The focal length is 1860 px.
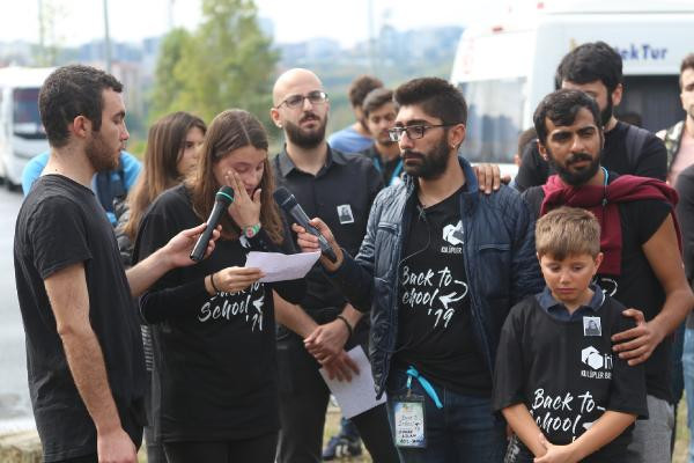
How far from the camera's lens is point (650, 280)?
7.00 m

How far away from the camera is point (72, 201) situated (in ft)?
19.9

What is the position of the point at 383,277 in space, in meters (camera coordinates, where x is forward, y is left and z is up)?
(7.22, -0.14, -0.18)

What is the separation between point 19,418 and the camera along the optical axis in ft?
43.7

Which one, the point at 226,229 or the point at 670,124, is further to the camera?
the point at 670,124

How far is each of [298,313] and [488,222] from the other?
204 centimetres

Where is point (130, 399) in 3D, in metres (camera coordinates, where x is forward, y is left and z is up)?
(6.39, 0.75, -0.58)

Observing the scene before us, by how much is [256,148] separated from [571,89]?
1.25 m

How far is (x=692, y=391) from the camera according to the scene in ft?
29.4

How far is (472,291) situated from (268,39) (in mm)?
67314

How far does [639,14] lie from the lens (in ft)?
53.2

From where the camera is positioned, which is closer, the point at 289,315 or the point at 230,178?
the point at 230,178

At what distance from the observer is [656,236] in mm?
6865

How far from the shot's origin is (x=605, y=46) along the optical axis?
8.54 meters

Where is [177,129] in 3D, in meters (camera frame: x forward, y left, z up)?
(9.06, 0.83, 0.50)

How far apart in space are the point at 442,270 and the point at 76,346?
1.65 metres

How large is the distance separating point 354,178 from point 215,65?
6154 cm

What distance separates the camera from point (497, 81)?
57.9 feet

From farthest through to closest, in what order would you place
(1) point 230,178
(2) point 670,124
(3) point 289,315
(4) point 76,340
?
1. (2) point 670,124
2. (3) point 289,315
3. (1) point 230,178
4. (4) point 76,340

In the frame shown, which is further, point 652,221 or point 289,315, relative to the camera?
point 289,315

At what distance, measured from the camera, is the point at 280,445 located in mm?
9261

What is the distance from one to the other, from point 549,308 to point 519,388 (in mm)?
312

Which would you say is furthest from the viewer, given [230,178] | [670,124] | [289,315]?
[670,124]
